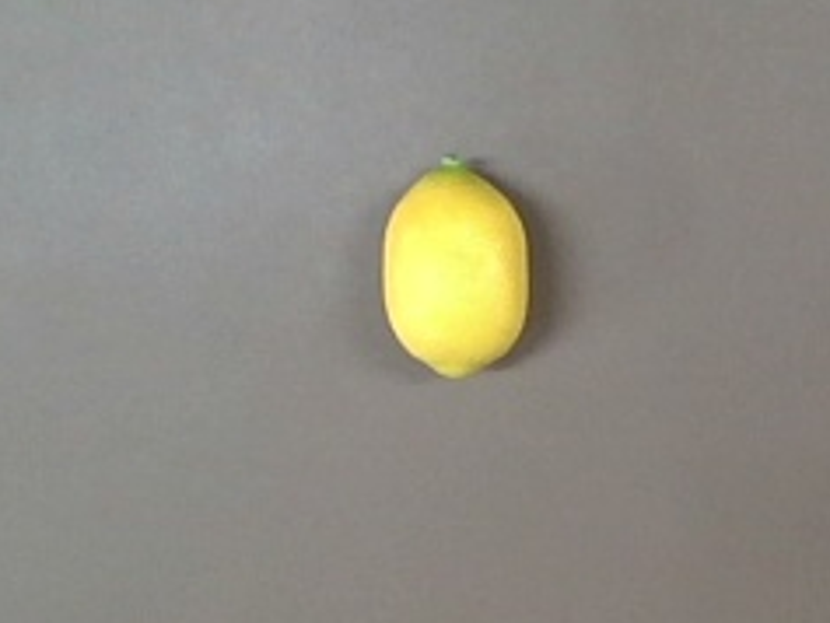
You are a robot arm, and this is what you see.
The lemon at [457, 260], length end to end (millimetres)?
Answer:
Along its longest axis, the lemon at [457, 260] measures 94 millimetres.
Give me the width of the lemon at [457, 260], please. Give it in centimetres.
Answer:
The width across the lemon at [457, 260] works out to 6 centimetres.
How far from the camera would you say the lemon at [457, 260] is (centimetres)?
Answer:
From the viewpoint of this photo, the lemon at [457, 260] is 57 centimetres away.
